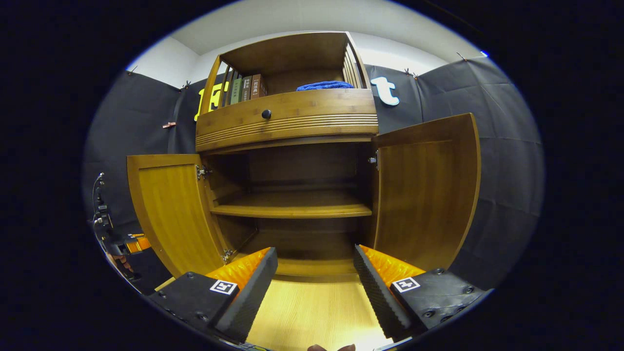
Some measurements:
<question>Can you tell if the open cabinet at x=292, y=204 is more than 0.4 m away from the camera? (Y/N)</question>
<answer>Y.</answer>
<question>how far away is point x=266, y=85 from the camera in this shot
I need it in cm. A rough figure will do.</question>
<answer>69</answer>
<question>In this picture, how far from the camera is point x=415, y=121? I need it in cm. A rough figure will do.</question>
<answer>92</answer>
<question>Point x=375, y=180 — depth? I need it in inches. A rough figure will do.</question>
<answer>16</answer>
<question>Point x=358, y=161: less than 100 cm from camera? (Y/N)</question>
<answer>Y.</answer>
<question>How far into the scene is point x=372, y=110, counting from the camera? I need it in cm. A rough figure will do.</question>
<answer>35</answer>
